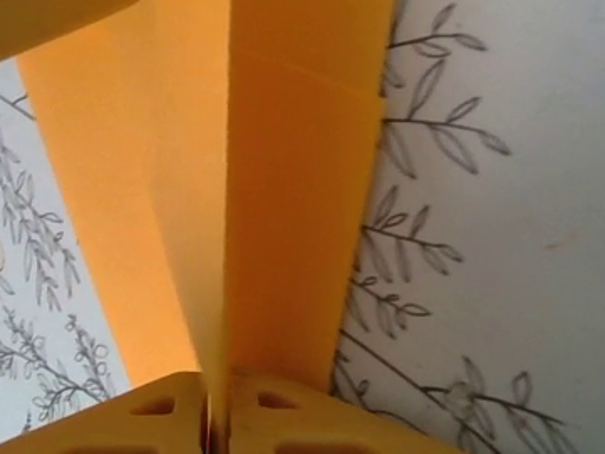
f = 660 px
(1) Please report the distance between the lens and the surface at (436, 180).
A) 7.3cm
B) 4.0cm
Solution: A) 7.3cm
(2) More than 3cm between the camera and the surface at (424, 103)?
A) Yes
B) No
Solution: A) Yes
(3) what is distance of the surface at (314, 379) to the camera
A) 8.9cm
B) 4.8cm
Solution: A) 8.9cm
